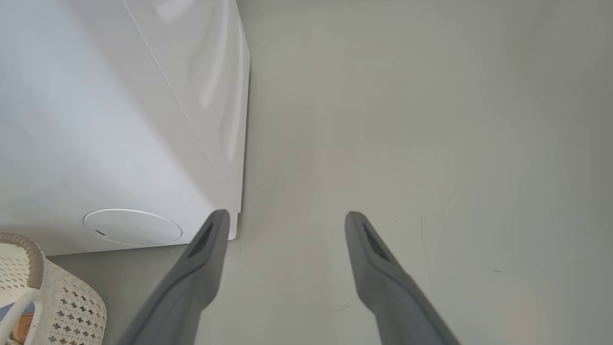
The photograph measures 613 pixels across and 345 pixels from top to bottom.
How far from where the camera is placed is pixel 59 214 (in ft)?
0.920

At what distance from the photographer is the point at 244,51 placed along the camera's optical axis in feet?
1.794

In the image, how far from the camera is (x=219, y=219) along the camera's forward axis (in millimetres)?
92

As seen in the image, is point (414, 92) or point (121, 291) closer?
point (121, 291)

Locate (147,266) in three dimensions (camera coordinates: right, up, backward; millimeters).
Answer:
(-212, -126, -375)

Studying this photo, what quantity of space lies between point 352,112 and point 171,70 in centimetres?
31.9

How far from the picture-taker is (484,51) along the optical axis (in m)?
0.535

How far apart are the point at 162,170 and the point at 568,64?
0.622 metres

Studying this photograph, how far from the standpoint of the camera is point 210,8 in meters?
0.360

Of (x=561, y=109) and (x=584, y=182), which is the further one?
(x=561, y=109)

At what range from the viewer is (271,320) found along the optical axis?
32.2 centimetres

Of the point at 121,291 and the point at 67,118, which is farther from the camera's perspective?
the point at 121,291

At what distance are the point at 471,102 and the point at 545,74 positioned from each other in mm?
133

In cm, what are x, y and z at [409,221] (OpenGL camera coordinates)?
(12.4, -6.0, -37.1)

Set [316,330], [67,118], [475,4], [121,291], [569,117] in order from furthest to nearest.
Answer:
[475,4] > [569,117] > [121,291] > [316,330] > [67,118]

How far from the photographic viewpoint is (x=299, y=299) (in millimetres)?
332

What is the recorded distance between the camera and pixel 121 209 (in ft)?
0.928

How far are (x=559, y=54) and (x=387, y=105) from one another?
301 millimetres

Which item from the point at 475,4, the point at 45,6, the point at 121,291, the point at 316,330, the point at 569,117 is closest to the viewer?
the point at 45,6

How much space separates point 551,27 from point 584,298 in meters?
0.488

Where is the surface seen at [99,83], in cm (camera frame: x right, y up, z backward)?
(-12.3, 5.3, -16.1)

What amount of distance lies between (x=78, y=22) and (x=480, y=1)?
739 mm

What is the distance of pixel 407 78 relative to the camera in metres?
0.520
